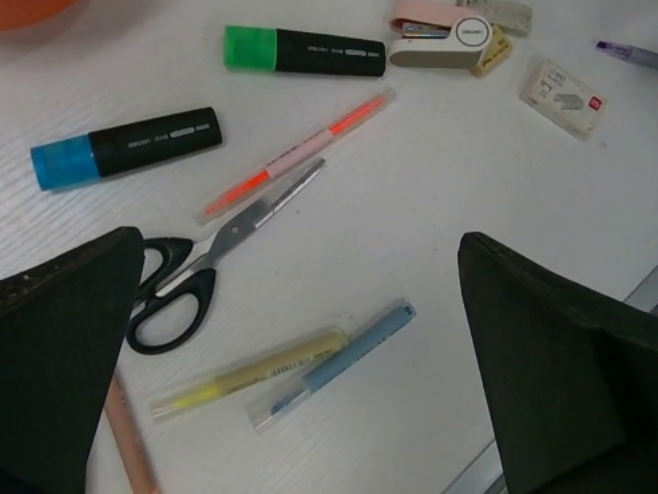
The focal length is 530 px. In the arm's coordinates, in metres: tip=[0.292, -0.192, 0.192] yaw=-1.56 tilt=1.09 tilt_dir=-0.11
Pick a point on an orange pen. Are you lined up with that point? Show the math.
Orange pen: pixel (309, 146)
Where the gripper would land if it went straight down: (243, 263)
Gap right in the image ≈ 0.038 m
Gap up in the image ≈ 0.072 m
Image right, in the arm's axes = (cos(yaw), sin(yaw)) = (cos(-1.56), sin(-1.56)) = (0.011, -1.000)
Image up, in the arm's axes = (-sin(yaw), cos(yaw)) = (1.000, 0.011)
Move = gap right × image right + gap up × image up = 0.038 × (0.011, -1.000) + 0.072 × (1.000, 0.011) = (0.072, -0.037) m
Target = tip + move = (0.292, -0.192) + (0.072, -0.037) = (0.364, -0.229) m
Length of the move = √(0.072² + (-0.037)²) = 0.081 m
Lined up (within 0.02 m)? 0.081 ≥ 0.02, so no
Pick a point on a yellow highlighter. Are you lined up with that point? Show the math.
Yellow highlighter: pixel (229, 380)
Where the gripper would land if it went straight down: (243, 263)
Gap right in the image ≈ -0.007 m
Gap up in the image ≈ -0.068 m
Image right, in the arm's axes = (cos(yaw), sin(yaw)) = (cos(-1.56), sin(-1.56)) = (0.011, -1.000)
Image up, in the arm's axes = (-sin(yaw), cos(yaw)) = (1.000, 0.011)
Move = gap right × image right + gap up × image up = -0.007 × (0.011, -1.000) + (-0.068) × (1.000, 0.011) = (-0.068, 0.006) m
Target = tip + move = (0.292, -0.192) + (-0.068, 0.006) = (0.224, -0.186) m
Length of the move = √((-0.068)² + 0.006²) = 0.068 m
Lined up (within 0.02 m)? 0.068 ≥ 0.02, so no
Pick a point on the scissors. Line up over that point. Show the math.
Scissors: pixel (175, 280)
Where the gripper would land if it went straight down: (243, 263)
Gap right in the image ≈ -0.039 m
Gap up in the image ≈ -0.012 m
Image right, in the arm's axes = (cos(yaw), sin(yaw)) = (cos(-1.56), sin(-1.56)) = (0.011, -1.000)
Image up, in the arm's axes = (-sin(yaw), cos(yaw)) = (1.000, 0.011)
Move = gap right × image right + gap up × image up = -0.039 × (0.011, -1.000) + (-0.012) × (1.000, 0.011) = (-0.012, 0.039) m
Target = tip + move = (0.292, -0.192) + (-0.012, 0.039) = (0.280, -0.153) m
Length of the move = √((-0.012)² + 0.039²) = 0.041 m
Lined up before moving (within 0.02 m)? 0.041 ≥ 0.02, so no
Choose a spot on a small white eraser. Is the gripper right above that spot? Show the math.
Small white eraser: pixel (558, 95)
Where the gripper would land if it went straight down: (243, 263)
Gap right in the image ≈ 0.211 m
Gap up in the image ≈ 0.116 m
Image right, in the arm's axes = (cos(yaw), sin(yaw)) = (cos(-1.56), sin(-1.56)) = (0.011, -1.000)
Image up, in the arm's axes = (-sin(yaw), cos(yaw)) = (1.000, 0.011)
Move = gap right × image right + gap up × image up = 0.211 × (0.011, -1.000) + 0.116 × (1.000, 0.011) = (0.118, -0.210) m
Target = tip + move = (0.292, -0.192) + (0.118, -0.210) = (0.410, -0.402) m
Length of the move = √(0.118² + (-0.210)²) = 0.241 m
Lined up (within 0.02 m)? 0.241 ≥ 0.02, so no
